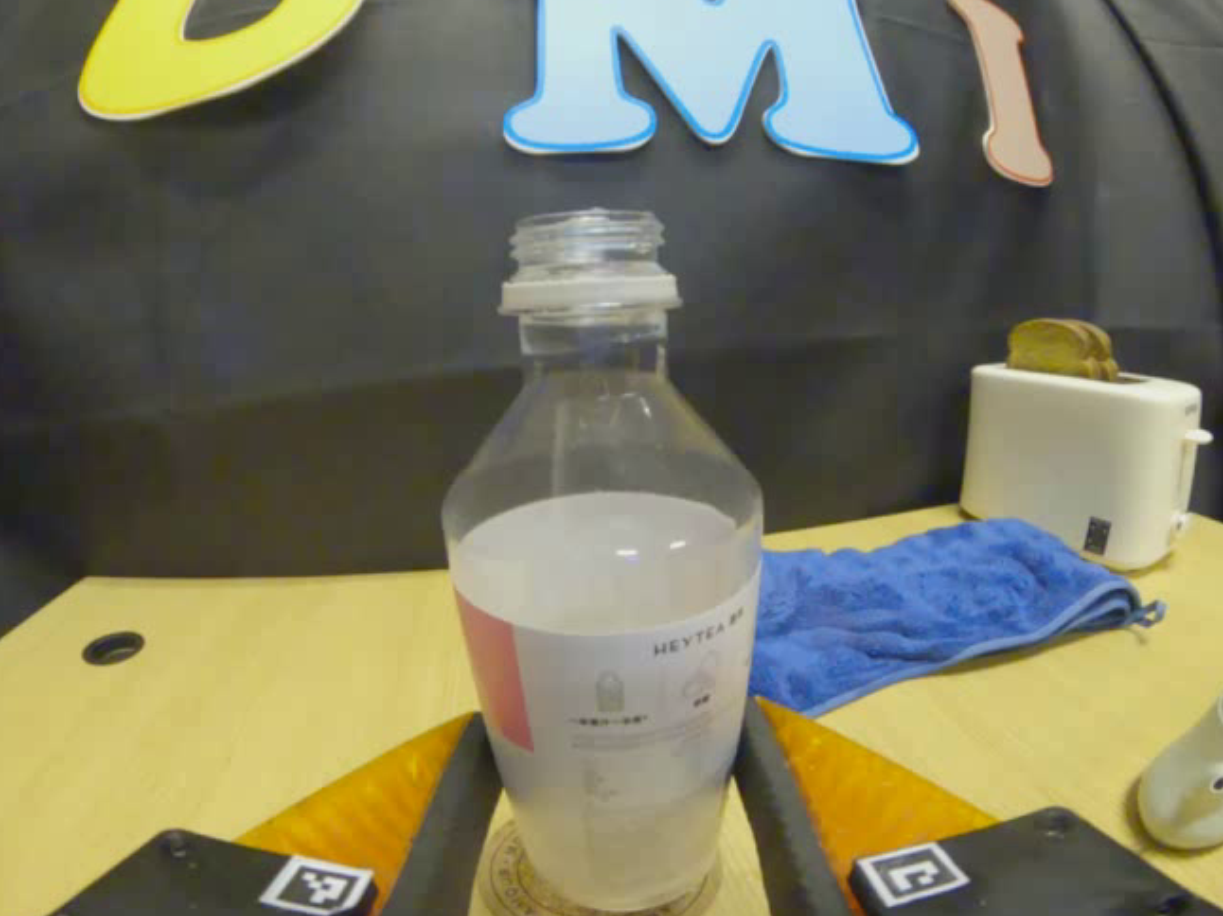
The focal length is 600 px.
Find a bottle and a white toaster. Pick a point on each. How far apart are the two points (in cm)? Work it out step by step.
Bottle: pixel (606, 502), depth ≈ 9.5 cm
White toaster: pixel (1078, 445), depth ≈ 38.9 cm
Offset in the image plane ≈ 40.1 cm
Depth offset = 38.9 − 9.5 = 29.4 cm
Total distance = √(offset in the image plane² + depth offset²) = √(40.1² + 29.4²) = 49.7 cm
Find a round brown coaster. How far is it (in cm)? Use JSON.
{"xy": [540, 899], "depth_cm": 14.5}
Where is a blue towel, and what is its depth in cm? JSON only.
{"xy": [977, 587], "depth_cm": 34.4}
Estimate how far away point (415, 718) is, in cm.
29.2
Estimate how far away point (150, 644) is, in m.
0.34
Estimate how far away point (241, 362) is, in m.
0.41
